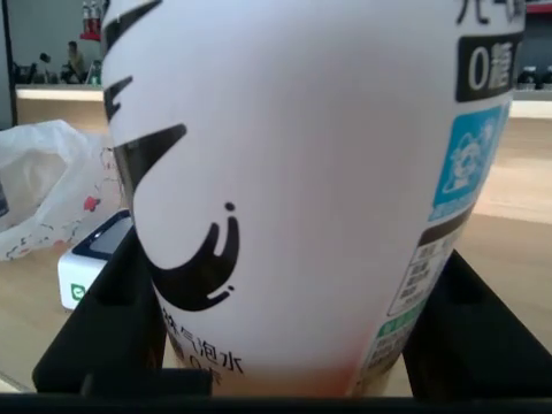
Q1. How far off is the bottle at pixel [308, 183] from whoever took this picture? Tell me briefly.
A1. 56 mm from the camera.

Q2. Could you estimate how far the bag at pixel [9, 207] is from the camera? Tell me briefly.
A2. 541 mm.

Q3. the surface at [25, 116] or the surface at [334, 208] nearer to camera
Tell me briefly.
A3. The surface at [334, 208].

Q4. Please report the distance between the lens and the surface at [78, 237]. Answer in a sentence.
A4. I'd say 492 mm.

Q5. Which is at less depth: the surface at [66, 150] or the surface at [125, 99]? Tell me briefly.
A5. The surface at [125, 99], it seems.

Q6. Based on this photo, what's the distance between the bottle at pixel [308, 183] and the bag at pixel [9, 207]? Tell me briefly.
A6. Roughly 636 mm in a straight line.

